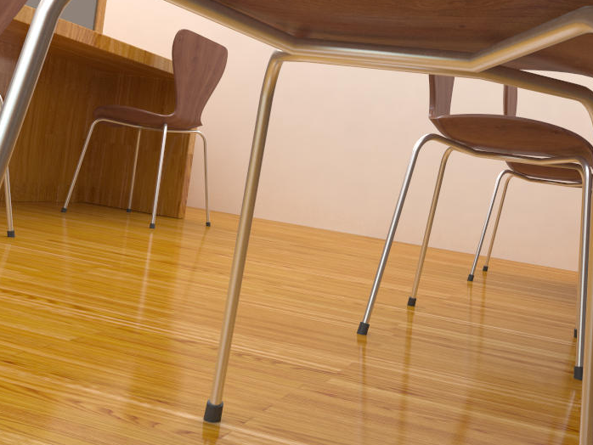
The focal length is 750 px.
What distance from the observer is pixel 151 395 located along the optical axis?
823mm

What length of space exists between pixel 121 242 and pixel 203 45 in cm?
92

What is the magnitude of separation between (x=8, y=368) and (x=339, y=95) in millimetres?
2947

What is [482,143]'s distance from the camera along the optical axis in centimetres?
132

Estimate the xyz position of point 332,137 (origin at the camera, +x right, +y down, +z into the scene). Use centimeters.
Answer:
(18, -42, 366)

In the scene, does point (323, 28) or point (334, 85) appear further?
point (334, 85)

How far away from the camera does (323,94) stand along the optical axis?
3.67 m

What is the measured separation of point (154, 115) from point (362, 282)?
107cm

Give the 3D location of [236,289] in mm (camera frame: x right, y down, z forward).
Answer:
(-57, 64, 729)

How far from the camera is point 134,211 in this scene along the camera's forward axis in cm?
313

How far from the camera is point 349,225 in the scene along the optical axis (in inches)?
143

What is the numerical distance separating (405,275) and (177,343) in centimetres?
127

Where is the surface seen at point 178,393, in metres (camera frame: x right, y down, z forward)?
(-0.13, 0.19, 0.84)

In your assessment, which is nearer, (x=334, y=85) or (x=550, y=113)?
(x=550, y=113)

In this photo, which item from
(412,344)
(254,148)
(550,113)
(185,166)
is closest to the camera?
(254,148)

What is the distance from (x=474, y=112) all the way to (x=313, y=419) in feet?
9.24

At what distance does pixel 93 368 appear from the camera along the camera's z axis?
2.93 feet

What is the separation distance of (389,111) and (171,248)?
1757 millimetres

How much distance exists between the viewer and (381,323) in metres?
1.42

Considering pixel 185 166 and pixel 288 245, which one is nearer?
pixel 288 245

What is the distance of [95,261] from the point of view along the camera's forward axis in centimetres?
168

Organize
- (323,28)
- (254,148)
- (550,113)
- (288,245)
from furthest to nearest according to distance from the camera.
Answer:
(550,113), (288,245), (254,148), (323,28)

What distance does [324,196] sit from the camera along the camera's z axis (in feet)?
12.1
